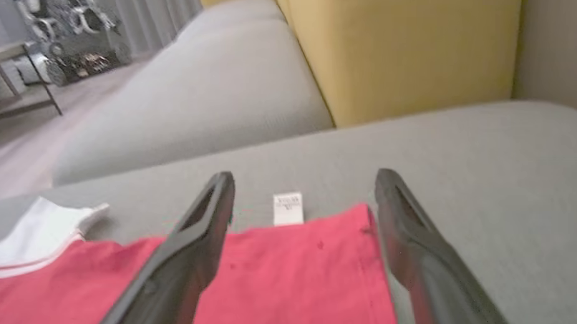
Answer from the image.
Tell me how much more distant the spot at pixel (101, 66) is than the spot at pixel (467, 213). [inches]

By about 110.7 in.

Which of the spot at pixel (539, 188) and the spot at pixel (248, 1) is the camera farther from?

The more distant is the spot at pixel (248, 1).

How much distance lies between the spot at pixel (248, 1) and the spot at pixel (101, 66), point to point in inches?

The distance is about 60.7 in.

